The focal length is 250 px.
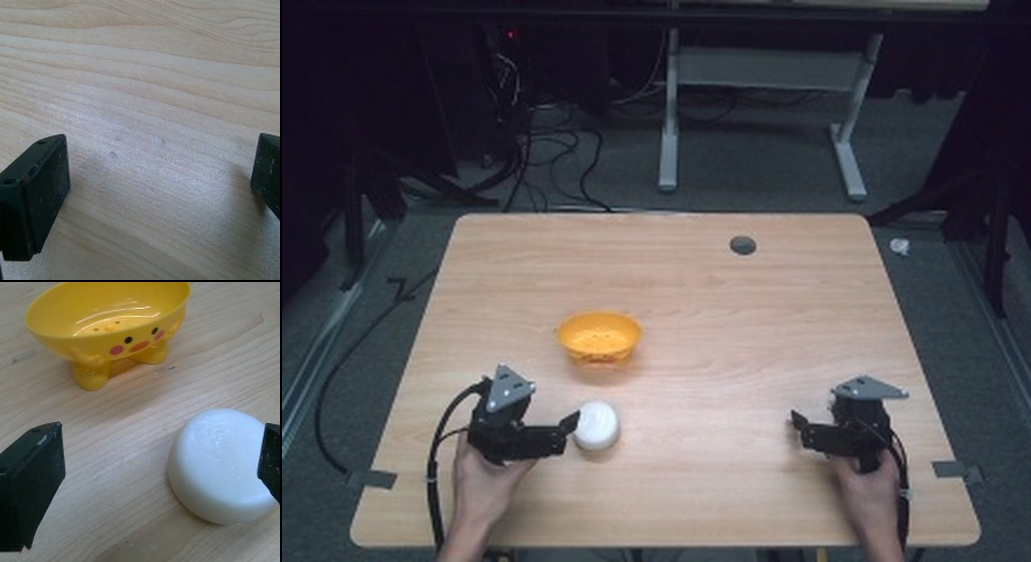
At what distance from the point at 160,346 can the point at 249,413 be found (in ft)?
0.299

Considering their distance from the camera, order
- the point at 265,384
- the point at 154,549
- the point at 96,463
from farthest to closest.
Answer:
1. the point at 265,384
2. the point at 96,463
3. the point at 154,549

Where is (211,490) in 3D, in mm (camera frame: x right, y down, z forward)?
(37, 36, 132)

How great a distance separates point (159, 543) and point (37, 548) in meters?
0.068

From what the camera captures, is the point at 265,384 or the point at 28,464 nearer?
the point at 28,464

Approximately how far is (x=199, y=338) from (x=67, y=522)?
0.200m

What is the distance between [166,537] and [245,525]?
50 mm

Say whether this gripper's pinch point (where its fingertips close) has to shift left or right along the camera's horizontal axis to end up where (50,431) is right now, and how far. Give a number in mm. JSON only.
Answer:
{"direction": "left", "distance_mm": 39}

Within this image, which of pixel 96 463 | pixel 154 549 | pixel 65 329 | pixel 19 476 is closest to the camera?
pixel 19 476

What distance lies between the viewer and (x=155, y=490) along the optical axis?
0.163 meters

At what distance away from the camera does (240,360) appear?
23.5 centimetres

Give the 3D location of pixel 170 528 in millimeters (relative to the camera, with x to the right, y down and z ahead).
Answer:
(18, 63, 150)

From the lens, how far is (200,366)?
0.227 m

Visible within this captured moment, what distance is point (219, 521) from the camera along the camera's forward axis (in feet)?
0.464

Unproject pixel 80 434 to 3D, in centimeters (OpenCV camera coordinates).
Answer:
(-4.2, 0.9, 18.2)

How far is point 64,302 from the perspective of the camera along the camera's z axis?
192 millimetres

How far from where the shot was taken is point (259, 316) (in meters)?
0.276

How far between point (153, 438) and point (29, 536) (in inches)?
4.80

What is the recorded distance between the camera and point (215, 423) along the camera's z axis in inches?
5.92

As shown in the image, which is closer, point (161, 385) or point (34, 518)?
point (34, 518)

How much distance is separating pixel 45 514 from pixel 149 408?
10.4cm

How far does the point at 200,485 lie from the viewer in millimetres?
134

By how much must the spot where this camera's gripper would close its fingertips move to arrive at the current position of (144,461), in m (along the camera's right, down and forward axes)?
(-0.006, 0.019, 0.060)

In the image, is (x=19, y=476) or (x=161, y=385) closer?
(x=19, y=476)

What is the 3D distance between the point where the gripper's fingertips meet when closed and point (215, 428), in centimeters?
5.0

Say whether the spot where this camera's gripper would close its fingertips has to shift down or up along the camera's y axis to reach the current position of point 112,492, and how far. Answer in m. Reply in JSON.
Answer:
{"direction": "down", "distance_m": 0.037}

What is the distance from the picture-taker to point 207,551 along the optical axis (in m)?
0.145
